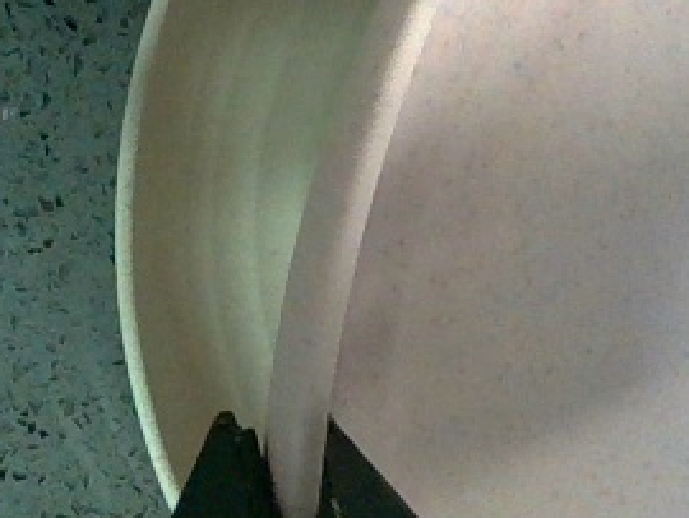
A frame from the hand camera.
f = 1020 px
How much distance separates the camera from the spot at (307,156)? 18.1 cm
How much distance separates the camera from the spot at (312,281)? 8.7 cm
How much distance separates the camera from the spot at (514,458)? 13.3 cm
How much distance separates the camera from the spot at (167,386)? 15.6 cm
